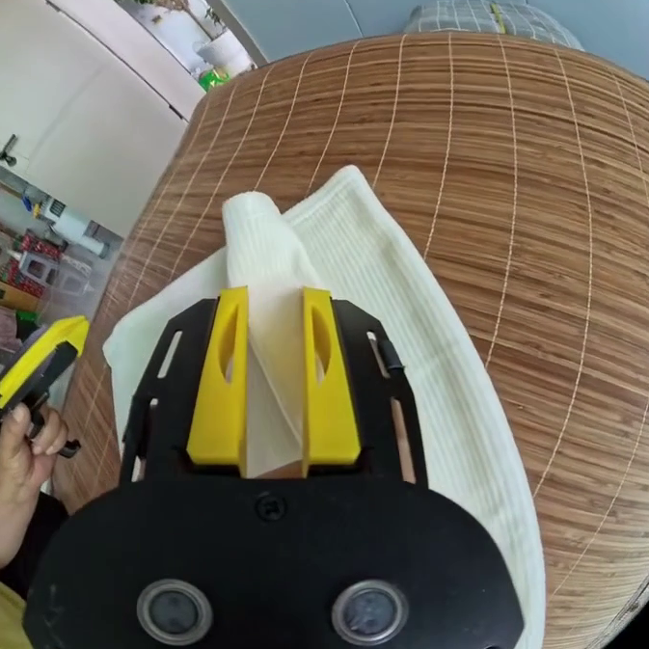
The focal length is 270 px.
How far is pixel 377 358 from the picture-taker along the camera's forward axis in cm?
8.9

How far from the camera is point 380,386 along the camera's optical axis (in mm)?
80

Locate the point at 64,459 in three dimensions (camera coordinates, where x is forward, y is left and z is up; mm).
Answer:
(264, 395, -229)

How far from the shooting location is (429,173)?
0.170 metres

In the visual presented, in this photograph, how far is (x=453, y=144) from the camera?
0.165 meters

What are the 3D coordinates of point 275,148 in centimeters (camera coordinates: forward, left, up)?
(23.8, 4.6, 18.0)

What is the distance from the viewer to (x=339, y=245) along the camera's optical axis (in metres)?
0.179

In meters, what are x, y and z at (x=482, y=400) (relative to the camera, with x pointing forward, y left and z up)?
(0.129, -0.084, -0.041)

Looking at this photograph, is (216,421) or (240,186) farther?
(240,186)

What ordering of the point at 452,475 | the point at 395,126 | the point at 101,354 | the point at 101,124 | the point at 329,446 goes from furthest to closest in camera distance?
the point at 101,124 → the point at 101,354 → the point at 395,126 → the point at 452,475 → the point at 329,446

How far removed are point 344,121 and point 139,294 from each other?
29.6 centimetres

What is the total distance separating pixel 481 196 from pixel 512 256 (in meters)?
0.046

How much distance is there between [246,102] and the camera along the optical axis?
270 mm

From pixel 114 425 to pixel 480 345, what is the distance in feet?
1.159

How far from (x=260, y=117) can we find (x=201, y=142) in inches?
4.57

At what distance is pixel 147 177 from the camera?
3.905ft

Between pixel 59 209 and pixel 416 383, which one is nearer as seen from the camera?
pixel 416 383

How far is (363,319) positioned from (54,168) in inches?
65.55

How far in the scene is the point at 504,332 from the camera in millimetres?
135

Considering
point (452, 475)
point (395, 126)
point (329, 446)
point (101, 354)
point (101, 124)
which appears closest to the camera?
point (329, 446)

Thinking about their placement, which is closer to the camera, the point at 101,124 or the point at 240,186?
the point at 240,186

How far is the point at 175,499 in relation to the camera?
0.044 meters

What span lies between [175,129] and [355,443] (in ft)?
6.042
